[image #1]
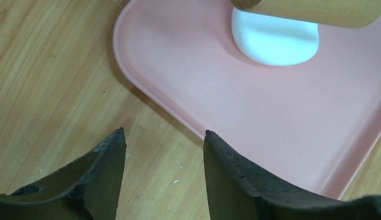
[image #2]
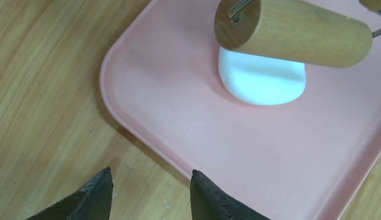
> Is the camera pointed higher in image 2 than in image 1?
Yes.
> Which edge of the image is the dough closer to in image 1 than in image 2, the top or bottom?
Top.
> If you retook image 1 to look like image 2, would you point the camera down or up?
Up.
